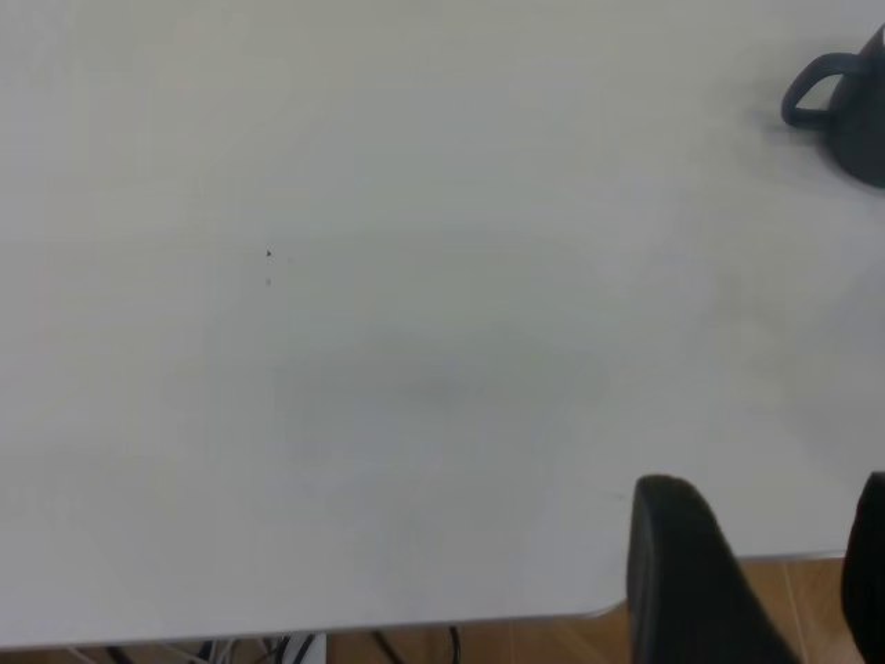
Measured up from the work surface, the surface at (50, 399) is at 0 mm.
